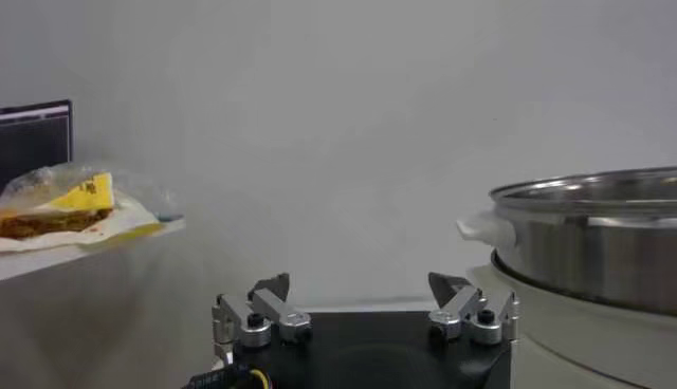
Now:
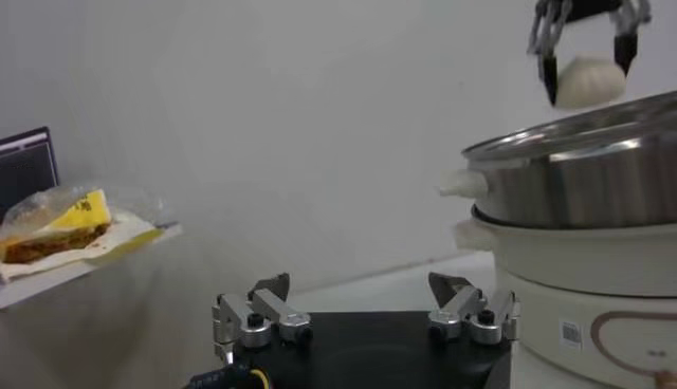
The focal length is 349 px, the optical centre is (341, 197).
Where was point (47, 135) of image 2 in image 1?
[68, 109]
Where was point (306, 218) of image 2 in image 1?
[312, 232]
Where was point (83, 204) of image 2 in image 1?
[87, 186]
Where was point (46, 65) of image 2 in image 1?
[79, 40]
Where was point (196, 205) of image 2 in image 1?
[203, 201]
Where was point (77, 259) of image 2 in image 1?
[71, 243]
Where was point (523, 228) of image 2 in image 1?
[547, 291]
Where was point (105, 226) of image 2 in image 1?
[107, 211]
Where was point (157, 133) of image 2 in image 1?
[176, 123]
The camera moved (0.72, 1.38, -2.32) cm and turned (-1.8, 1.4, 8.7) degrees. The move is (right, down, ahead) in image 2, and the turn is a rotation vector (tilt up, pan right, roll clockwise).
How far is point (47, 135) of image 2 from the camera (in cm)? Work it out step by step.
In image 1: (68, 109)
Lens distortion: small
Corrected for the turn = (68, 109) rotated by (1.8, -1.4, -8.7) degrees = (41, 140)
Parallax in x = 41 − 47 = -6 px, too small to triangulate
Depth by eye ≈ 72.0 cm
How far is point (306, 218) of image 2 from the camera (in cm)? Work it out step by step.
In image 1: (312, 232)
Lens distortion: small
Corrected for the turn = (312, 232) rotated by (1.8, -1.4, -8.7) degrees = (308, 226)
Parallax in y = 226 − 218 = 8 px, too small to triangulate
Depth by eye ≈ 72.0 cm
